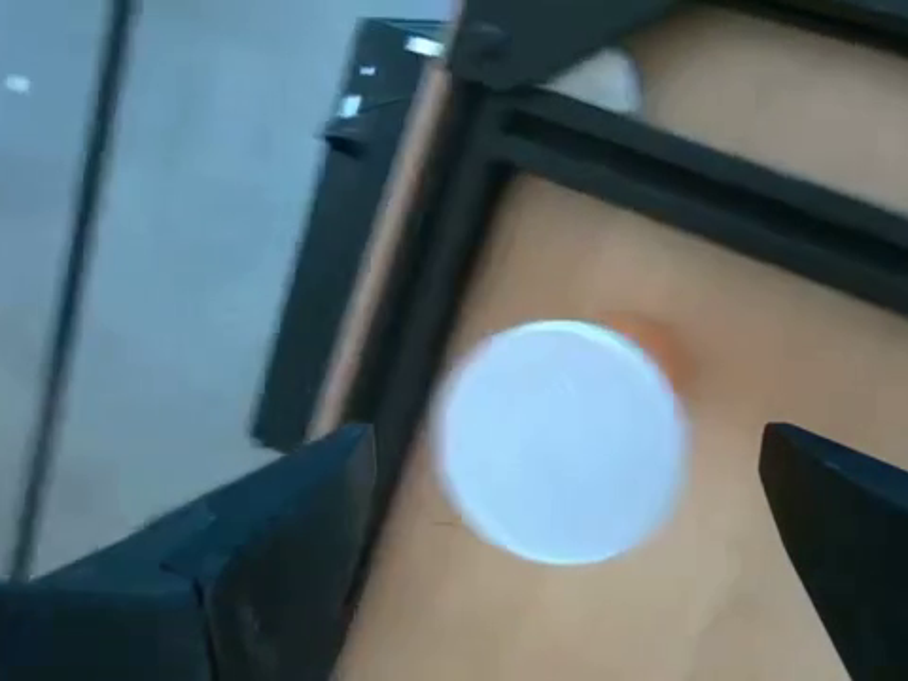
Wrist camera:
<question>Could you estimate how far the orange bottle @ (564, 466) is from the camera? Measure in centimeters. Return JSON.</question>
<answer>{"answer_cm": 11.0}</answer>
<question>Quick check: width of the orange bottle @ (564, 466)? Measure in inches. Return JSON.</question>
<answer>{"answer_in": 1.8}</answer>
